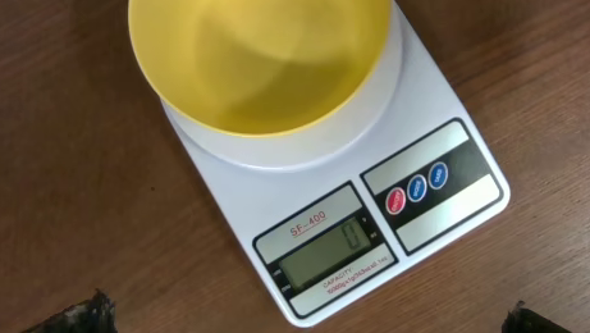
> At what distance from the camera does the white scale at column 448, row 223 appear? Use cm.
23.8
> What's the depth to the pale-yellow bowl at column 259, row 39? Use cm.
23.4
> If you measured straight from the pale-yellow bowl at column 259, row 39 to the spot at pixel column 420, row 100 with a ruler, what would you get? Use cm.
9.9
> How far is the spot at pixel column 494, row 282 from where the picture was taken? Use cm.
24.8
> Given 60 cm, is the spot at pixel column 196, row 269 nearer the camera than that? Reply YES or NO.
YES
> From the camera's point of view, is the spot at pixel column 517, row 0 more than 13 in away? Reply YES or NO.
NO
